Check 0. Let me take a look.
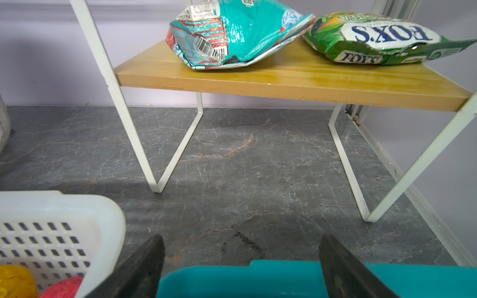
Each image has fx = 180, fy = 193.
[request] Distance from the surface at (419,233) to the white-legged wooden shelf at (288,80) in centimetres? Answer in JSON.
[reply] {"estimate_cm": 24.6}
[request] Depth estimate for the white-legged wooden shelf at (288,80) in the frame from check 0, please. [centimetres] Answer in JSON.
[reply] {"estimate_cm": 14.8}
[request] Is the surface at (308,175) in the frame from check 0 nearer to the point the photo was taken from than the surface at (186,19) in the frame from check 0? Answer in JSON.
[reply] {"estimate": false}
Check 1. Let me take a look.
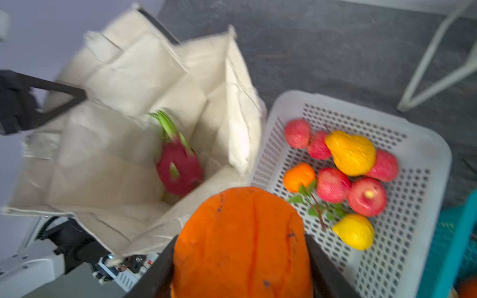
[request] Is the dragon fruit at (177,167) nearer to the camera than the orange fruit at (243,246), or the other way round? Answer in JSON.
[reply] {"estimate": "orange fruit"}
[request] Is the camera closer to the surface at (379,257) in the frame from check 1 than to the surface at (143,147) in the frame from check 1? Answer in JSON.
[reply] {"estimate": true}
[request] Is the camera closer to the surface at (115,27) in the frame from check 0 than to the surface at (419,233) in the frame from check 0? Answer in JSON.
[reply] {"estimate": false}
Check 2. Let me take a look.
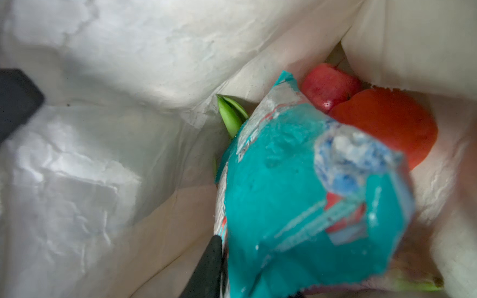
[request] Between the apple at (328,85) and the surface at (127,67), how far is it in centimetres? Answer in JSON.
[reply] {"estimate_cm": 14.6}
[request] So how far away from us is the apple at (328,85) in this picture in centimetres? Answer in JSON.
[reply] {"estimate_cm": 15.2}
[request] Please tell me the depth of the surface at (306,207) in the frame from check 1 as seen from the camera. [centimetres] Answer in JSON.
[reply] {"estimate_cm": 38.4}
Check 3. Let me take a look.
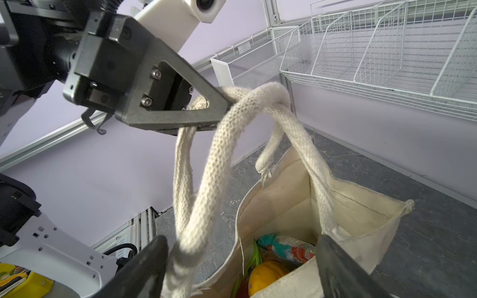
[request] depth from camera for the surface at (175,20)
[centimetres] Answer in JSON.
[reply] {"estimate_cm": 15.7}
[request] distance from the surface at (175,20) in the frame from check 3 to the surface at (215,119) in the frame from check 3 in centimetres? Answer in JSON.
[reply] {"estimate_cm": 10.0}
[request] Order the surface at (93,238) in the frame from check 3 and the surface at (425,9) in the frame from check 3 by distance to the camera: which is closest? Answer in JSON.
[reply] {"estimate": "surface at (425,9) in the frame from check 3"}
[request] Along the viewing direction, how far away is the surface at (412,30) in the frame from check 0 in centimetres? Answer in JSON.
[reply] {"estimate_cm": 16.1}
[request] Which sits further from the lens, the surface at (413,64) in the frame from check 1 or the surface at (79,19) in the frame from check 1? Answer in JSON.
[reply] {"estimate": "surface at (79,19) in the frame from check 1"}
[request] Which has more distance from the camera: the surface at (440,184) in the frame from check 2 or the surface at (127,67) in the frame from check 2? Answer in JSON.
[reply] {"estimate": "surface at (440,184) in the frame from check 2"}
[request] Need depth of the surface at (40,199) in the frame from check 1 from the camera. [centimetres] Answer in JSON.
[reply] {"estimate_cm": 23.4}
